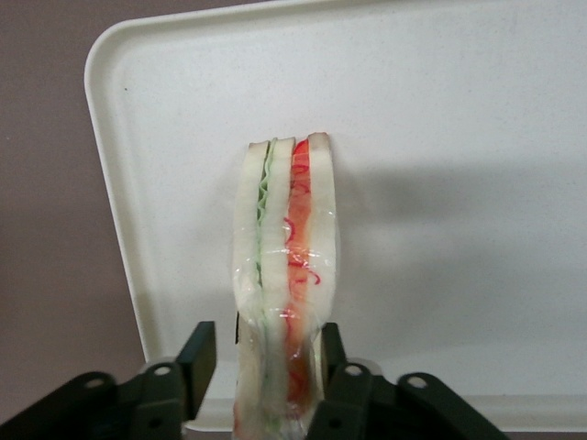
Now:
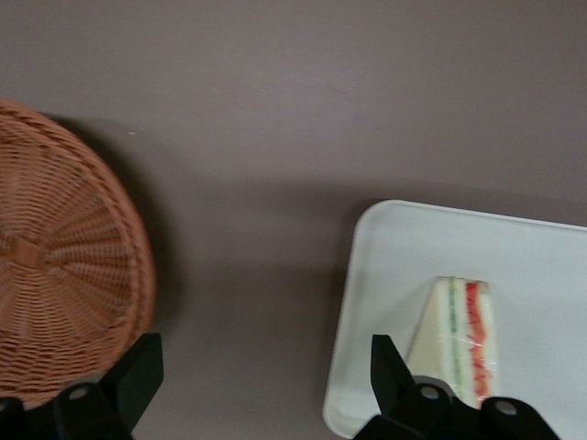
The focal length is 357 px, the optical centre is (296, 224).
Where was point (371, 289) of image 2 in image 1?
[159, 192]
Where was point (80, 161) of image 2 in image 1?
out of view
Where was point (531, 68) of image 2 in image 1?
out of view
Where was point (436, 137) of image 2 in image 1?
out of view
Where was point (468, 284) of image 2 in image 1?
[297, 144]
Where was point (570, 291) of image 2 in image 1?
[475, 118]
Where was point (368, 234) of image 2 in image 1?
[119, 101]
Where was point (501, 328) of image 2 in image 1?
[381, 211]
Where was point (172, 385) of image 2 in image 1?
out of view
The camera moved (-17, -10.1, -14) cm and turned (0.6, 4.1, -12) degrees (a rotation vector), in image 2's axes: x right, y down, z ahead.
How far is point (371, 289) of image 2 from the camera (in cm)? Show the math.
In image 1: (159, 192)
Lens distortion: small
Corrected for the turn = (159, 192) rotated by (-0.6, -4.1, 12) degrees = (139, 164)
Parallax in x = 139 - 371 = -232 px
Pixels from centre = 139 - 296 = -157 px
Depth = (focal length * move right - pixels from centre * move ahead) / parallax = (357 * (-17) - (-157) * (-14)) / (-232) = (-6069 - 2198) / (-232) = -8267 / (-232) = 35.6 cm
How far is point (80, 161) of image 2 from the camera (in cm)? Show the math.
In image 1: out of view, so can't triangulate
Depth ~ 29.8 cm
